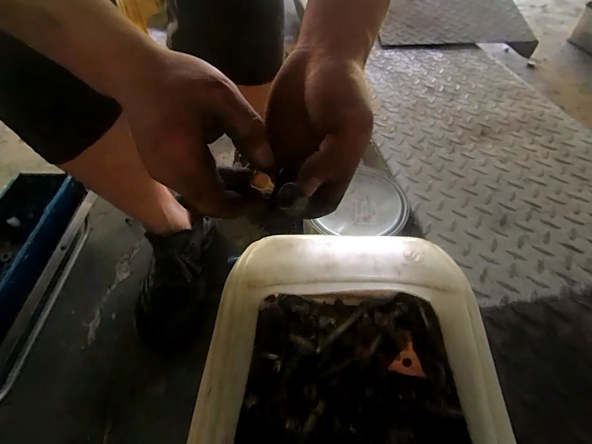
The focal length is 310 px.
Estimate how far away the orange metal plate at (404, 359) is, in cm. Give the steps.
Edge pixels: (388, 366), (421, 366)
Real size: about 3.9 cm
Size in pixels = 421 - 388 = 33 px
Distance = focal length * real size / size in pixels = 310 * 3.9 / 33 = 36.6 cm
